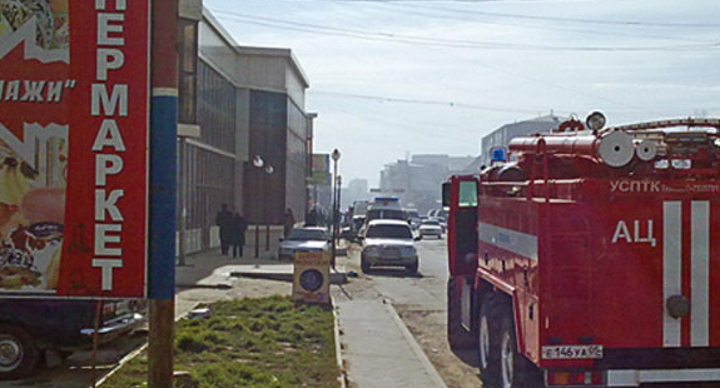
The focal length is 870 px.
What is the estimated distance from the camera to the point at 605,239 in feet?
24.3

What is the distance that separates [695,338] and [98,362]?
7040mm

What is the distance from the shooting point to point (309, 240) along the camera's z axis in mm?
29070

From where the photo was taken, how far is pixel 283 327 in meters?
13.7

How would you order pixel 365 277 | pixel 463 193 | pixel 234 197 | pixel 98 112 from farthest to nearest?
1. pixel 234 197
2. pixel 365 277
3. pixel 463 193
4. pixel 98 112

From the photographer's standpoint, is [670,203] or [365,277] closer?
[670,203]

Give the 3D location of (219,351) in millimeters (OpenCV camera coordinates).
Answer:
(-1844, 2067, 11452)

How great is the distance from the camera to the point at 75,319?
9531 mm

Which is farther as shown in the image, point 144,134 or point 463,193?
point 463,193

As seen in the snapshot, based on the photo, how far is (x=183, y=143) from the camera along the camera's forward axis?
92.8ft

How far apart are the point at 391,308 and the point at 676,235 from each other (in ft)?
34.5

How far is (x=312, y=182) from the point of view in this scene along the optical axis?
257 feet

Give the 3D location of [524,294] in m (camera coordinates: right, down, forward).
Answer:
(1.50, 0.92, 7.97)

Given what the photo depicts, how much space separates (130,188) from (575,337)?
3.86m

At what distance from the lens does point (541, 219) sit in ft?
24.6

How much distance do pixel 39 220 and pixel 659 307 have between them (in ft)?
18.4

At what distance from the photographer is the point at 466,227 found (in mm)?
12484

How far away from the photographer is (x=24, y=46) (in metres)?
7.67

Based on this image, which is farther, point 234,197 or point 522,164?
point 234,197

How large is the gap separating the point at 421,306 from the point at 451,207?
22.6 feet

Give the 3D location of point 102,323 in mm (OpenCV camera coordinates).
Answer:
(-2946, 1480, 9938)

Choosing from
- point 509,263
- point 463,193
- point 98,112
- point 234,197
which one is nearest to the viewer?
point 98,112

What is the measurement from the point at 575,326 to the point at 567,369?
388 millimetres
